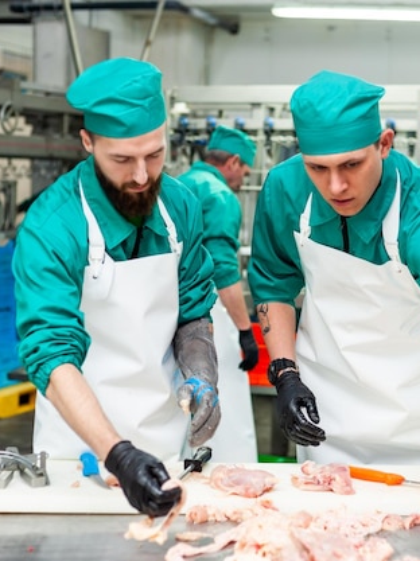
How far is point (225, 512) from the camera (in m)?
2.21
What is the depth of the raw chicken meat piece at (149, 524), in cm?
208.0
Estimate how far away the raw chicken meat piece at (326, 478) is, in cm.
241.2
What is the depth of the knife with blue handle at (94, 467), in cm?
242.4
